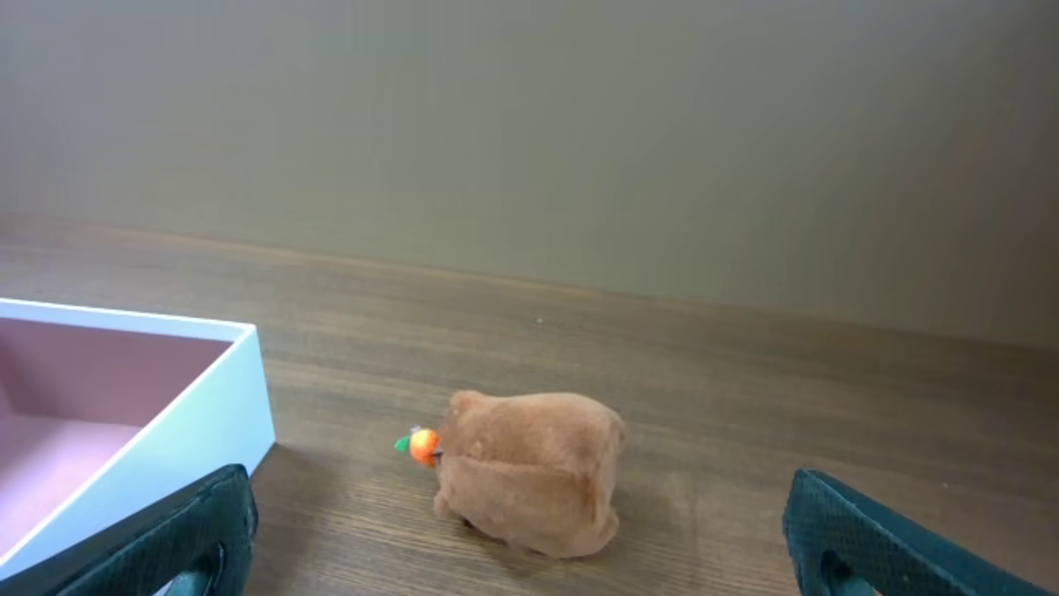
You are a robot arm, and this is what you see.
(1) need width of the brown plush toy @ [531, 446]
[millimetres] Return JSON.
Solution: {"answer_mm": 94}
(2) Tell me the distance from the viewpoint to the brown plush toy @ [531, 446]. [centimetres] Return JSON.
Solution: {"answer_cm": 26.2}
